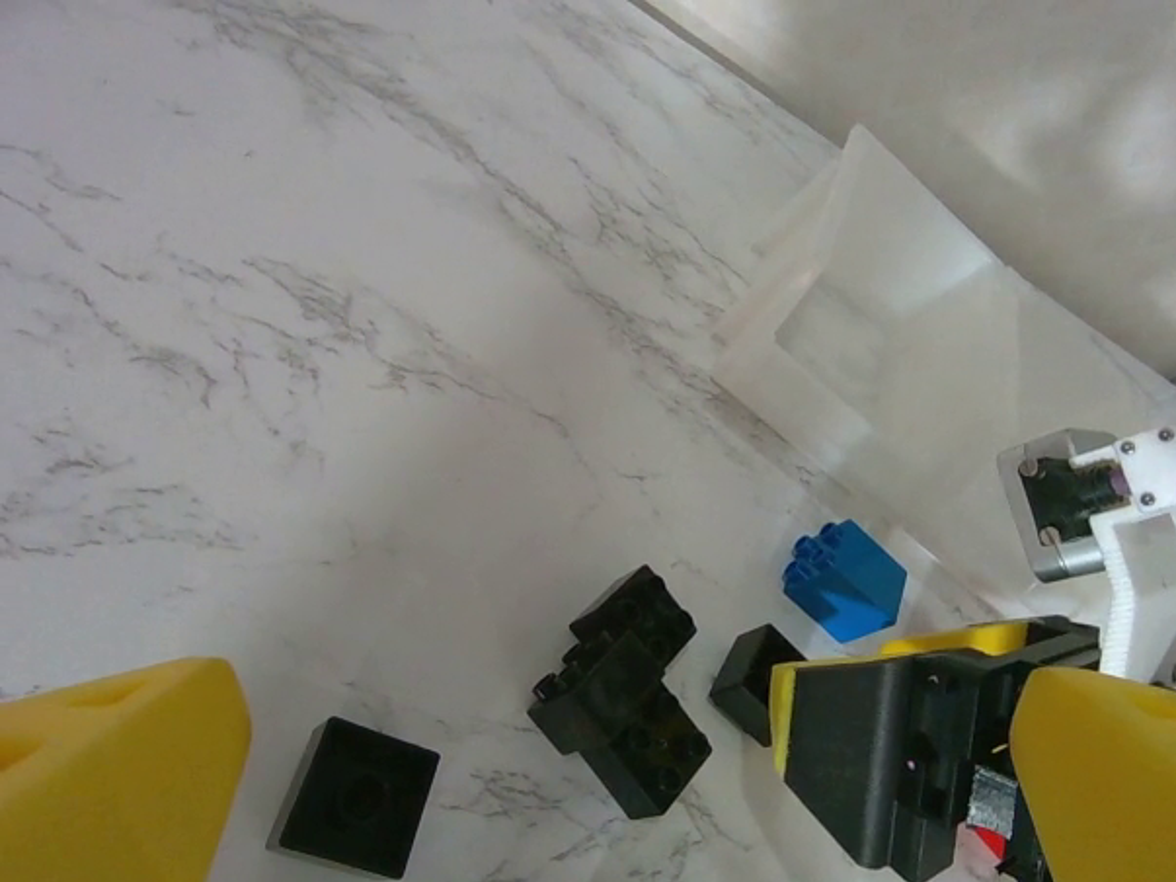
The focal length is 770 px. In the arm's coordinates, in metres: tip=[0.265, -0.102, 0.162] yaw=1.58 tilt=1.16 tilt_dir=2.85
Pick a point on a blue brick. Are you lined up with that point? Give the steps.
Blue brick: at (841, 578)
Where the gripper would land if lowered vertically: (339, 810)
Gap right in the picture ≈ 0.184 m
Gap up in the picture ≈ 0.103 m
Picture right, in the arm's axes = (cos(yaw), sin(yaw)) = (cos(1.58), sin(1.58)) = (-0.009, 1.000)
Picture up, in the arm's axes = (-sin(yaw), cos(yaw)) = (-1.000, -0.009)
Move = gap right × picture right + gap up × picture up = 0.184 × (-0.009, 1.000) + 0.103 × (-1.000, -0.009) = (-0.105, 0.183) m
Goal = tip + move = (0.265, -0.102) + (-0.105, 0.183) = (0.160, 0.081) m
Distance to move = √((-0.105)² + 0.183²) = 0.211 m
Lined up (within 0.02 m)? 0.211 ≥ 0.02, so no
